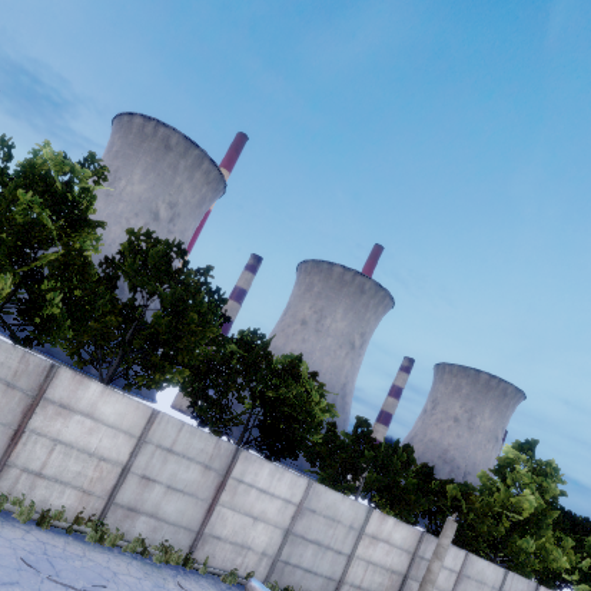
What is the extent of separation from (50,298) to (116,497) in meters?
6.54

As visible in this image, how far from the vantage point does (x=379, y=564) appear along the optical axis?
1673 cm

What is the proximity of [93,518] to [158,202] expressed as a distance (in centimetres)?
7394

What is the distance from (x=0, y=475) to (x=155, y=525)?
4491 mm

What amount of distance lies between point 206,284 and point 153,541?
351 inches

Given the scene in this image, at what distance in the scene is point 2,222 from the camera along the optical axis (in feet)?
42.9

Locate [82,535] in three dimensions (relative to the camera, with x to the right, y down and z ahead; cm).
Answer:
(-561, 633, 1084)

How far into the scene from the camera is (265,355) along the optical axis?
2217 cm

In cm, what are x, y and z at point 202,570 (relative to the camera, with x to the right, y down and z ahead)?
(-274, 809, 1244)

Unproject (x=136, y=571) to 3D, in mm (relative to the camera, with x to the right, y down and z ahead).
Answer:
(-3994, 6962, 10448)

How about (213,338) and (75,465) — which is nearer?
(75,465)

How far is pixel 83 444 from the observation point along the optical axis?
1143 cm

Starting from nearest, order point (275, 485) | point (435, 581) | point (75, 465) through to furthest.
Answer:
1. point (75, 465)
2. point (275, 485)
3. point (435, 581)

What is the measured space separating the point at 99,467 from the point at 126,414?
1.60 meters

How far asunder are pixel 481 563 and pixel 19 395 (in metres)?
19.5

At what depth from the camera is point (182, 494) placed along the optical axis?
12835mm

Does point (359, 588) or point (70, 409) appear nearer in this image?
point (70, 409)

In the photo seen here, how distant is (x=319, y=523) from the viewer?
15.4m

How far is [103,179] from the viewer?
51.4 feet

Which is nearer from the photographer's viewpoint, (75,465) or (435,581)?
(75,465)

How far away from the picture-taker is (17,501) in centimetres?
1042

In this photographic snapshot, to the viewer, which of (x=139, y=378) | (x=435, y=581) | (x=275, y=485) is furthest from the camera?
(x=435, y=581)

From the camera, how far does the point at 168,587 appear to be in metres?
10.5
